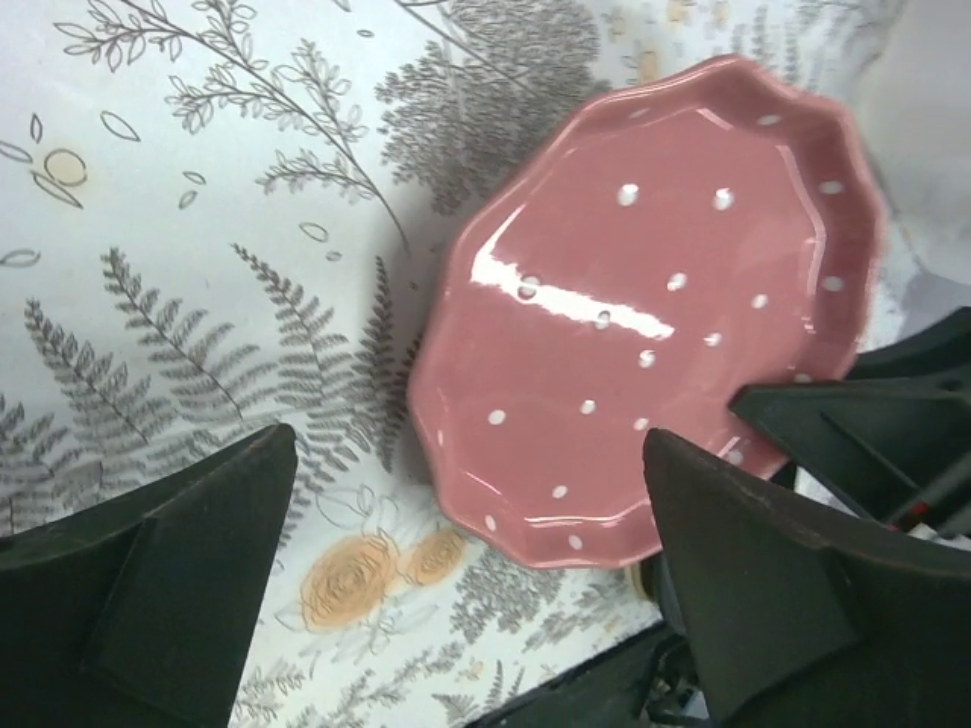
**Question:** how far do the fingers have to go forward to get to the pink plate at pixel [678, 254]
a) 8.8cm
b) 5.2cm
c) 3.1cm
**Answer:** a) 8.8cm

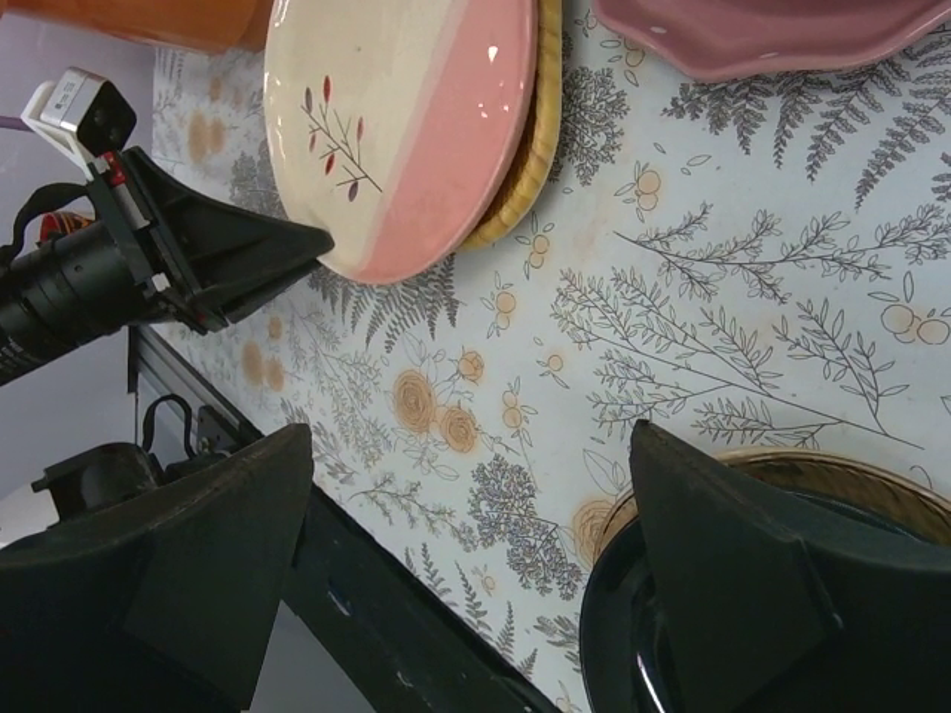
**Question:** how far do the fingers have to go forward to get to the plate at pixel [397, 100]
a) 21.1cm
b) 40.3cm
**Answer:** a) 21.1cm

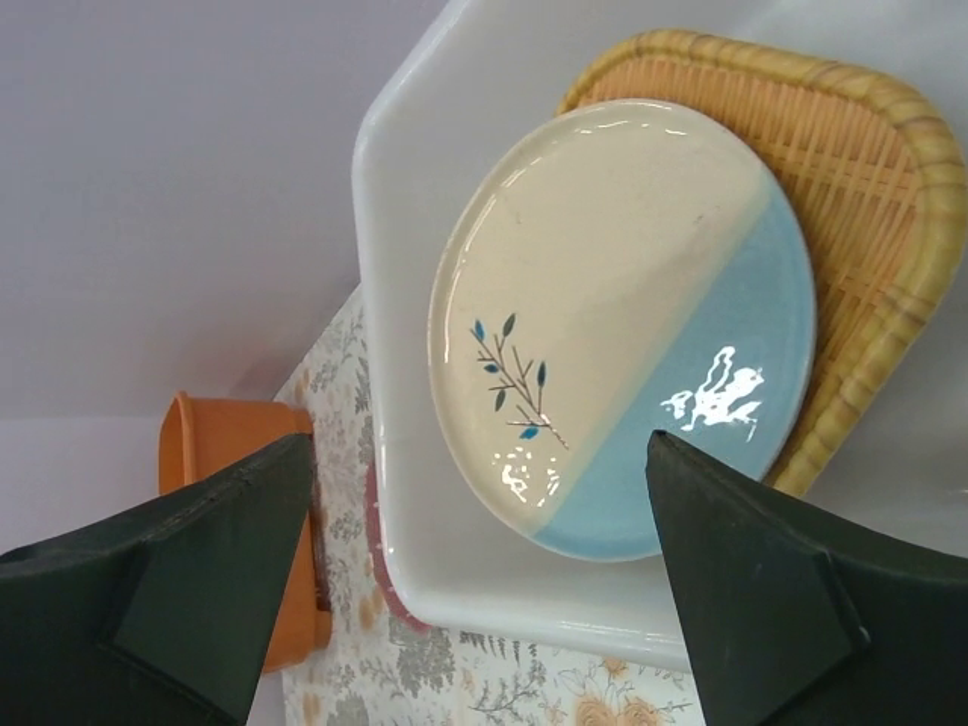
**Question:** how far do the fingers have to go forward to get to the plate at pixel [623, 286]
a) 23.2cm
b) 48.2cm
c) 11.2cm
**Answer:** c) 11.2cm

